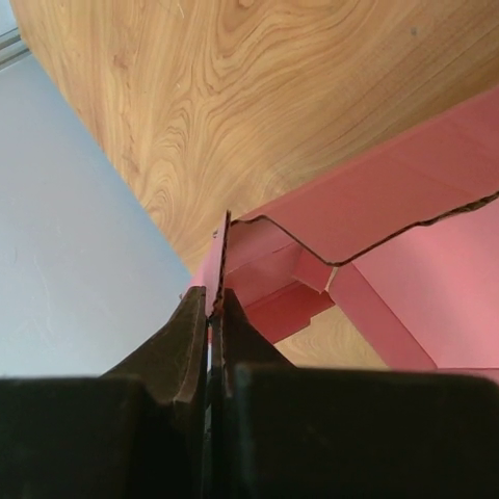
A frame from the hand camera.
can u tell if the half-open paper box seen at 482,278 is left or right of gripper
right
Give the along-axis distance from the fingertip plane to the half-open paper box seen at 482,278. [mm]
15 mm
